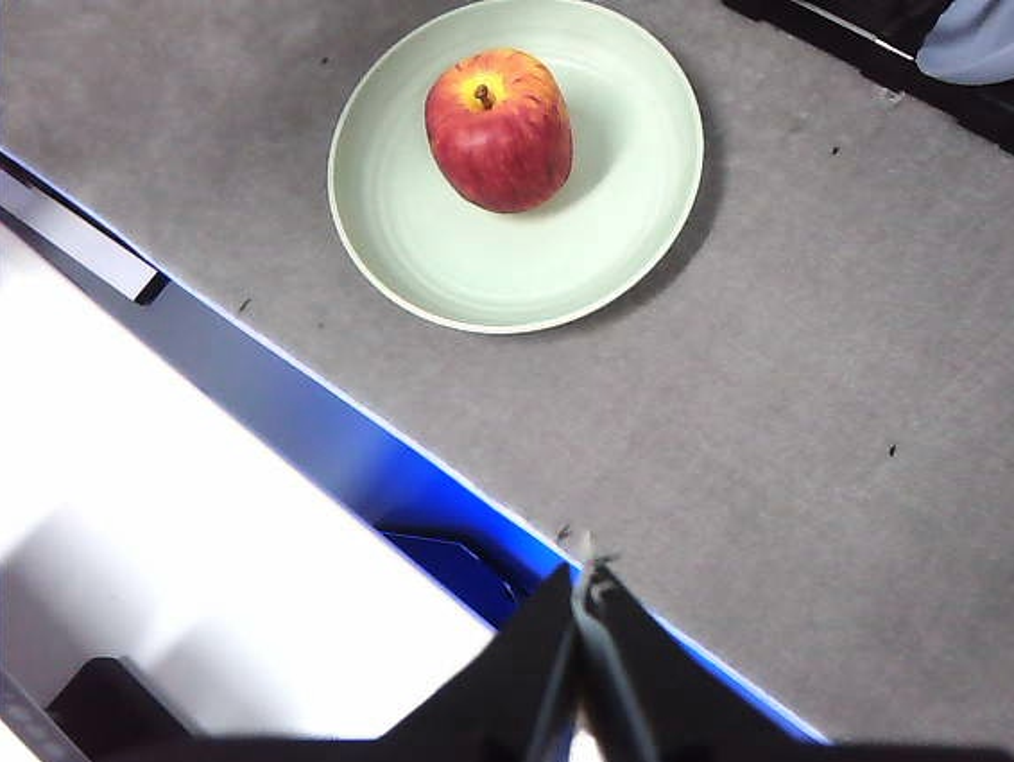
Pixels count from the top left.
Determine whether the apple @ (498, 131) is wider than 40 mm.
yes
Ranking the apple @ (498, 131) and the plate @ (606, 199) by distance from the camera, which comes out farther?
the plate
